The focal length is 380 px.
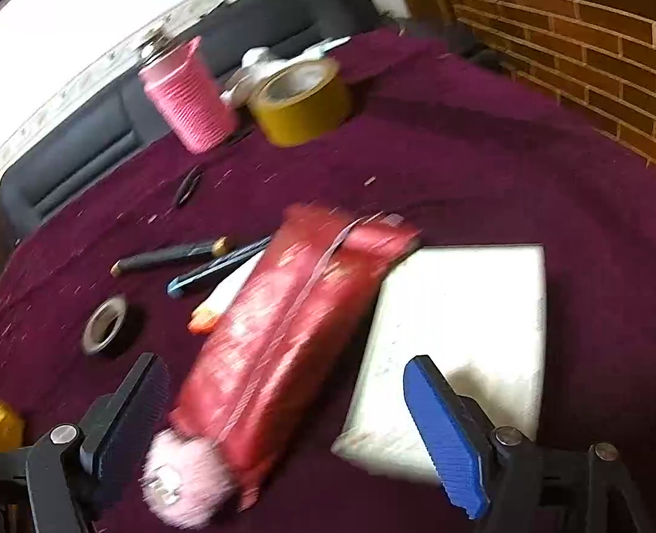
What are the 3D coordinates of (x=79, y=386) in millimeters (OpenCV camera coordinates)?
(-218, 110, 268)

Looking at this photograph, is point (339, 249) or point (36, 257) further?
point (36, 257)

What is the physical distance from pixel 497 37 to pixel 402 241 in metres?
1.060

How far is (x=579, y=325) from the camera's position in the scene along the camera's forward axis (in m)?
0.164

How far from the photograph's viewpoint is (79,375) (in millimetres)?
279

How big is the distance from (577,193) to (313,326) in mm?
198

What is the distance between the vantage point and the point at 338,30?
3.970ft

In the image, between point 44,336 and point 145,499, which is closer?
point 145,499

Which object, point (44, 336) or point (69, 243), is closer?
point (44, 336)

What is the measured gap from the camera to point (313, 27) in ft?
4.054

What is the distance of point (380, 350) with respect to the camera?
157mm

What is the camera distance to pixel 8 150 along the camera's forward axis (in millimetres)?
1273

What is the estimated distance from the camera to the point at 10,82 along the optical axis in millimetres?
1087

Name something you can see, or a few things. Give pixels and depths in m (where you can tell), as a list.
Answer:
- pink puff (184,483): 0.156 m
- white box (466,331): 0.147 m
- red packet (290,336): 0.182 m
- wooden cabinet (624,51)

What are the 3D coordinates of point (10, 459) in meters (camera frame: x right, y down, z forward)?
(-0.071, 0.046, 0.054)

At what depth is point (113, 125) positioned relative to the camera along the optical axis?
47.87 inches

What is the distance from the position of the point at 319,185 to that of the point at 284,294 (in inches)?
6.22

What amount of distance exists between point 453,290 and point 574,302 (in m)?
0.081
